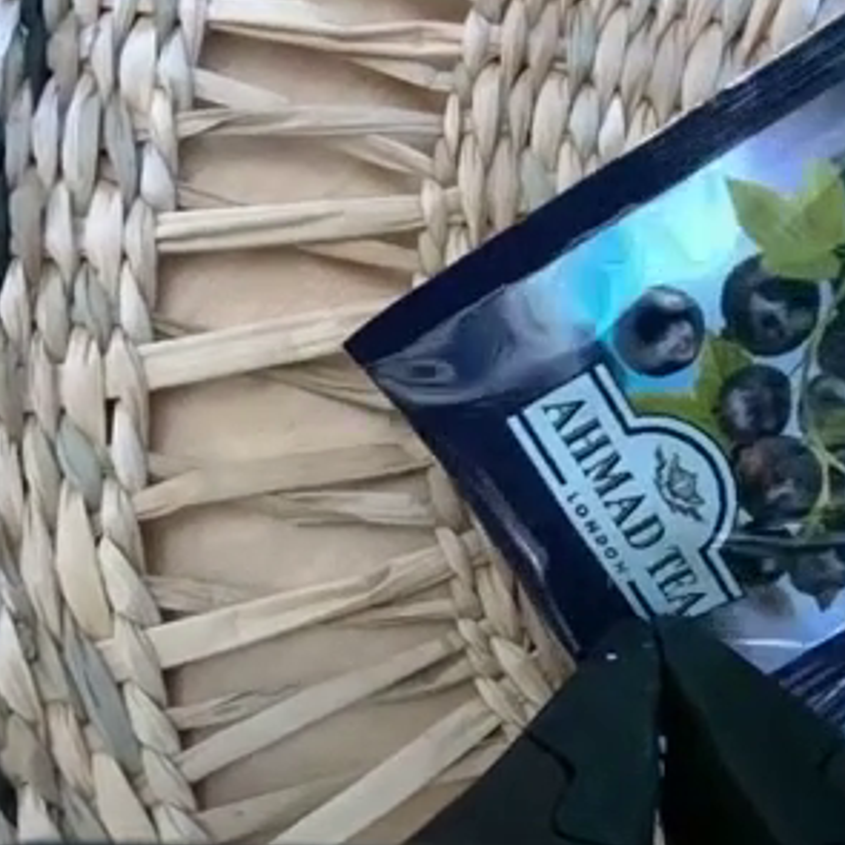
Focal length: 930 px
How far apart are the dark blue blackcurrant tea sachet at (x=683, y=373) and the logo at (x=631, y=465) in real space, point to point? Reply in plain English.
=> I'd say 1.1 cm.
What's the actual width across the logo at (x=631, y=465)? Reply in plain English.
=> I'd estimate 1.7 cm.
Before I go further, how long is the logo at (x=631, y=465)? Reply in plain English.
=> 3.0 cm, roughly.
